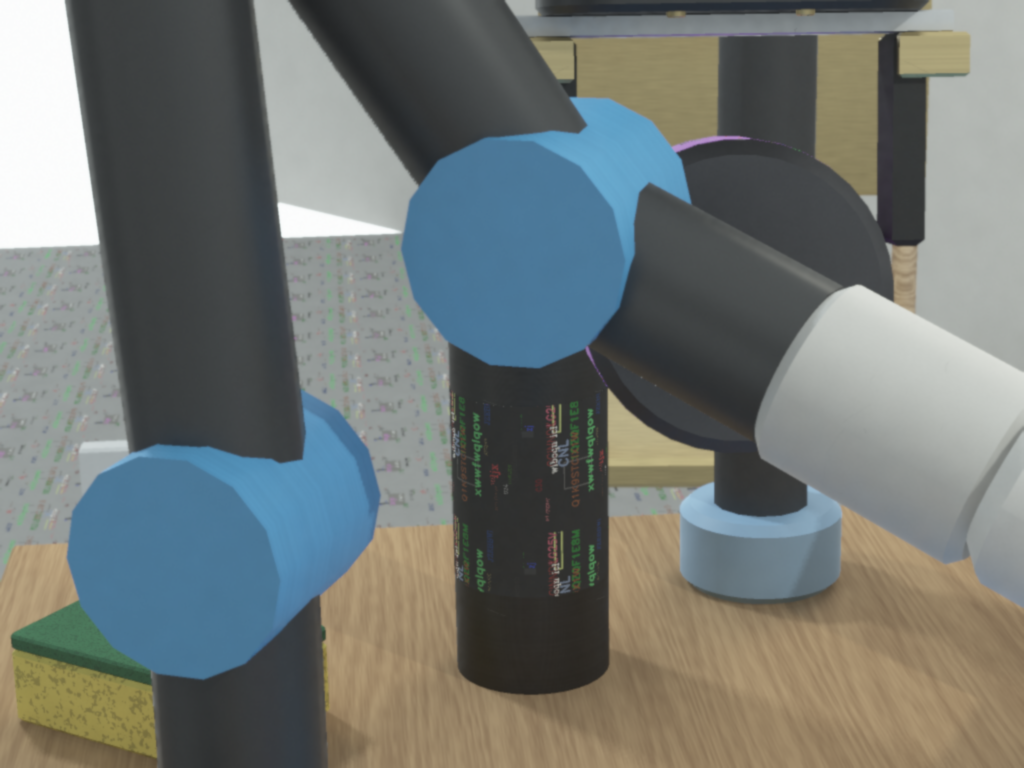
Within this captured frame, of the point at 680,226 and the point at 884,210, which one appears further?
the point at 884,210

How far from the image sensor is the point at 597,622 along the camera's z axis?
2.760 feet

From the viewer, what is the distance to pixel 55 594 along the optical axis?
0.942 metres

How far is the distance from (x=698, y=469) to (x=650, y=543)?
110.0 centimetres

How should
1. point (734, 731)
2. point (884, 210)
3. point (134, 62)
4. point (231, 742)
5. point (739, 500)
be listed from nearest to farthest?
point (134, 62)
point (231, 742)
point (884, 210)
point (734, 731)
point (739, 500)

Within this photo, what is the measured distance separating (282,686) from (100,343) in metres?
3.776

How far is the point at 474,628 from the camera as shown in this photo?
0.839 meters

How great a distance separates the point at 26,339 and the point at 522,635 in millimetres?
3560

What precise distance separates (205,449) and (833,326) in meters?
0.143

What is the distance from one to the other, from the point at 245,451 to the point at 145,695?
1.006 feet

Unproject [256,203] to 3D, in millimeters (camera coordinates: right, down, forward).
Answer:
(-57, -40, 491)

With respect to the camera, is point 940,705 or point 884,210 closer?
point 884,210

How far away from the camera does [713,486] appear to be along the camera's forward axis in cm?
95.4

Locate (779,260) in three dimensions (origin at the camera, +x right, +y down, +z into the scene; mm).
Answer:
(61, -28, 498)

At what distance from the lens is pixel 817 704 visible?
82.3 cm

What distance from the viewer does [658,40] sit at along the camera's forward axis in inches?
92.96

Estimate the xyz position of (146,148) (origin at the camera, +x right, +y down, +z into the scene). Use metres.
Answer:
(-0.080, -0.051, 0.478)

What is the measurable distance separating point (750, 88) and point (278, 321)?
0.417 meters

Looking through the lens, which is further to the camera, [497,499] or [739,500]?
[739,500]

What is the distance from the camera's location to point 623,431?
7.097 ft

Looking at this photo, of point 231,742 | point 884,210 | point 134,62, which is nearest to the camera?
point 134,62

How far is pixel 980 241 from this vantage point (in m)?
3.879

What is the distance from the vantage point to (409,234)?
19.92 inches
